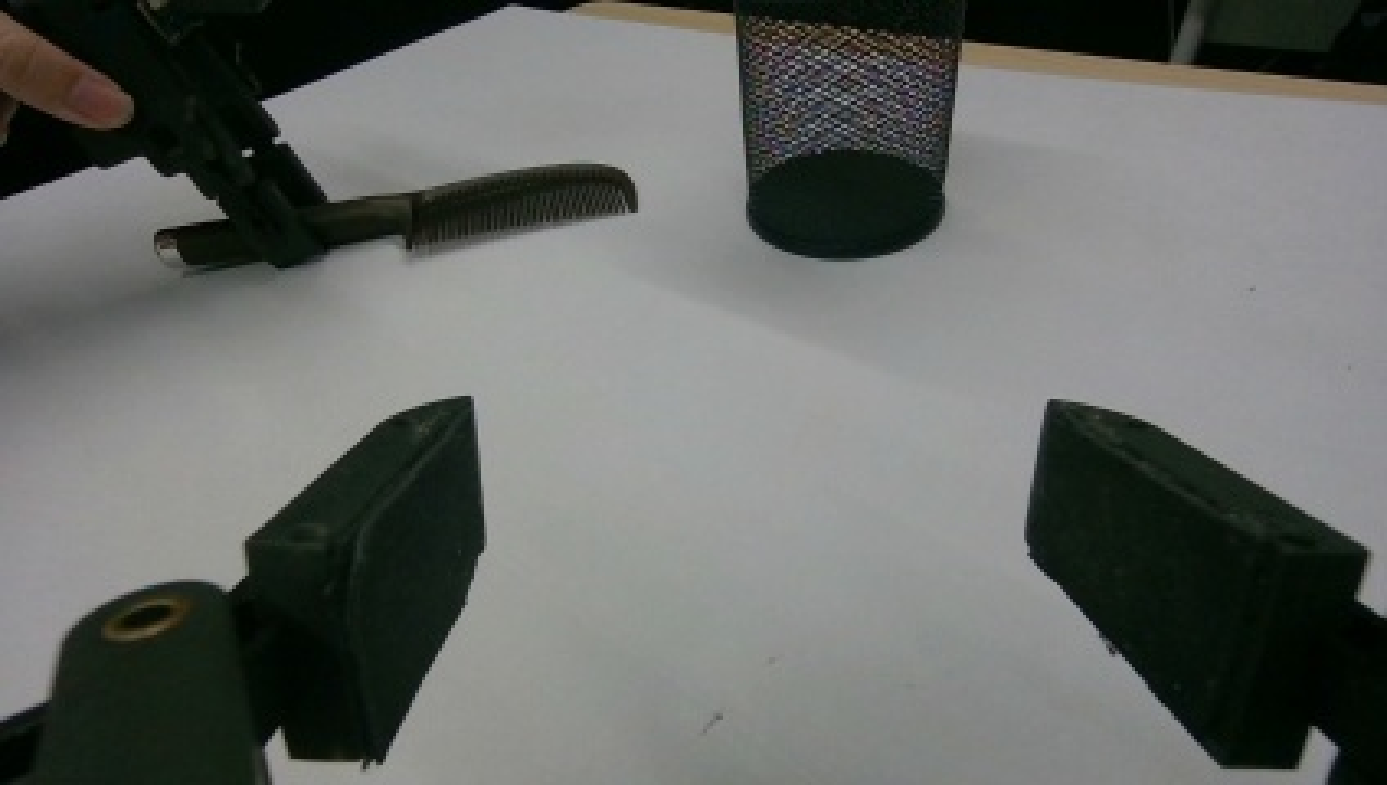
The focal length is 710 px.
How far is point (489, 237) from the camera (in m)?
0.324
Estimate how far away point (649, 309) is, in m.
0.270
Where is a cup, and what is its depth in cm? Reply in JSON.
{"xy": [848, 60], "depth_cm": 22.7}
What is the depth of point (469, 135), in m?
0.414
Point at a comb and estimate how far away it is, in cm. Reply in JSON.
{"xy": [551, 194], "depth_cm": 33.0}
